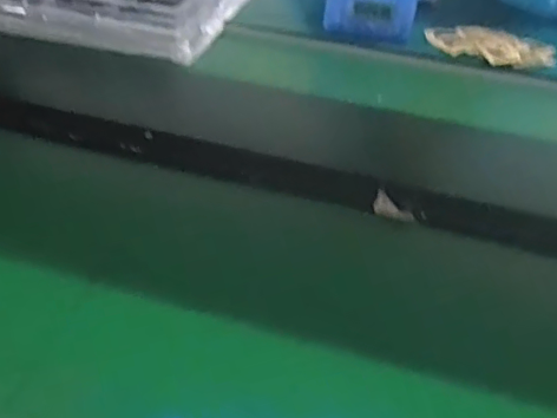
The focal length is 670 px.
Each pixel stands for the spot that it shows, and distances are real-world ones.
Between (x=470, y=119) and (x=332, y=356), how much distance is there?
1.377ft

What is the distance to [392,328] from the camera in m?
0.579

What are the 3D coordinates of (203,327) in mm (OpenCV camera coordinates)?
(-48, 76, 428)

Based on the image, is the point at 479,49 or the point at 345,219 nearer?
the point at 345,219

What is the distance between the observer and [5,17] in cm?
79.5

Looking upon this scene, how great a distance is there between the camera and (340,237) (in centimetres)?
58.8

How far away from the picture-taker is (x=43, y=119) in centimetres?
61.1

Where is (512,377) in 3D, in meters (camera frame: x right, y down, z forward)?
(0.184, 0.133, 0.553)

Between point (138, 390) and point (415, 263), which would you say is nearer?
point (138, 390)

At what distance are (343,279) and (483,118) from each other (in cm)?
29.0

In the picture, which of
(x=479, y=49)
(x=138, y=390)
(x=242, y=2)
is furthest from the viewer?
(x=242, y=2)

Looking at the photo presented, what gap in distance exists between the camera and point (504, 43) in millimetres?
862

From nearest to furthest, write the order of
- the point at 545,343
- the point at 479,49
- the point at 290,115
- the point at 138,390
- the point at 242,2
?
the point at 138,390 → the point at 545,343 → the point at 290,115 → the point at 479,49 → the point at 242,2

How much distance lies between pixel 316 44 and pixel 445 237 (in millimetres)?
372

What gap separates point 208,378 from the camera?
0.402 metres

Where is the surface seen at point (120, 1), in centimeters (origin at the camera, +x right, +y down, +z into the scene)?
(-19.0, -24.9, 78.6)

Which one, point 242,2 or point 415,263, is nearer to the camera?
point 415,263

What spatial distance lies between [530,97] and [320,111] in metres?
0.232

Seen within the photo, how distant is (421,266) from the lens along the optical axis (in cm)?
58.1

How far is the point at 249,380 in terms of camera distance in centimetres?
40.7

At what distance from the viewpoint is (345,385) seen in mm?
415

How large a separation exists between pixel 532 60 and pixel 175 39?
0.435 meters

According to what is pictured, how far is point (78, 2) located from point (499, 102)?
50.0cm
